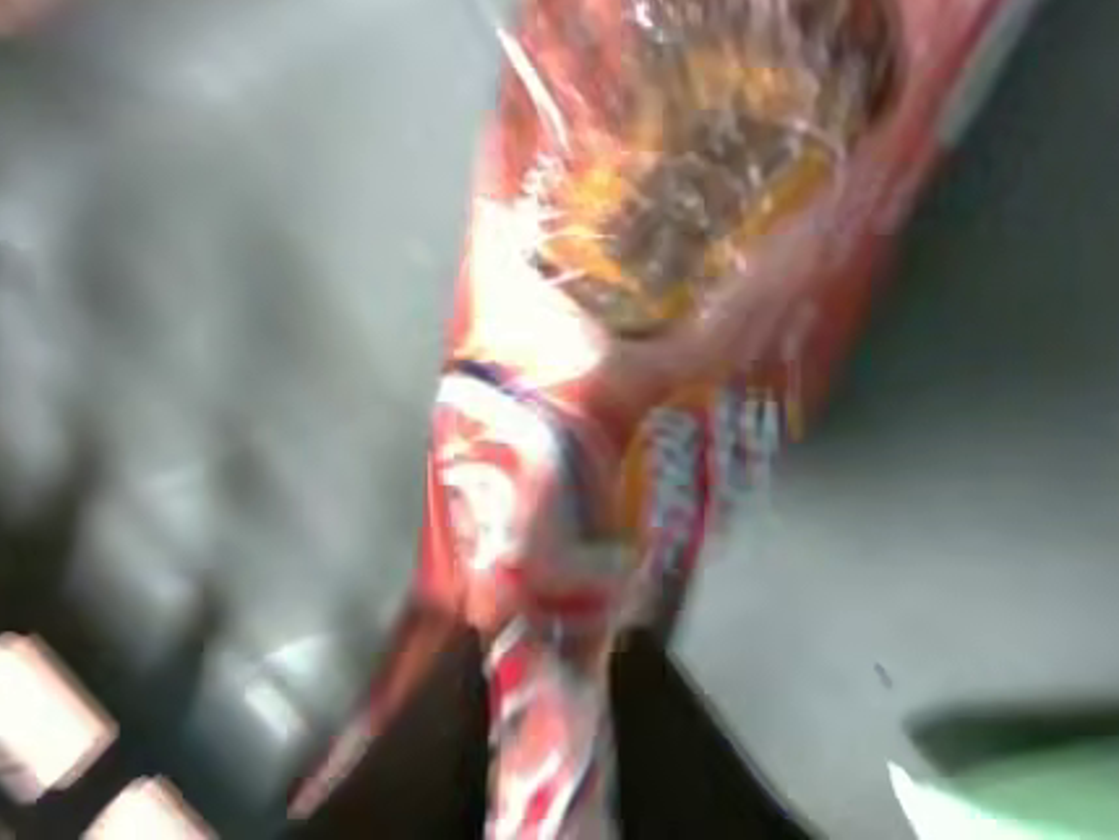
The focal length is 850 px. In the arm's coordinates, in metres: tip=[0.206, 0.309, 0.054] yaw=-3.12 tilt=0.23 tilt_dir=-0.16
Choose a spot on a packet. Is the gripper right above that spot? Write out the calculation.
Packet: pixel (669, 293)
Going straight down, the gripper lands at: (588, 512)
Gap right in the picture ~ 0.011 m
Gap up in the picture ~ 0.041 m
Picture right, in the arm's axes = (cos(yaw), sin(yaw)) = (cos(-3.12), sin(-3.12)) = (-1.000, -0.022)
Picture up, in the arm's axes = (-sin(yaw), cos(yaw)) = (0.022, -1.000)
Move = gap right * picture right + gap up * picture up = 0.011 * (-1.000, -0.022) + 0.041 * (0.022, -1.000) = (-0.010, -0.041) m
Target = tip + move = (0.206, 0.309) + (-0.010, -0.041) = (0.196, 0.268) m
Length of the move = sqrt((-0.010)**2 + (-0.041)**2) = 0.042 m
Lined up (within 0.02 m)? 0.042 >= 0.02, so no
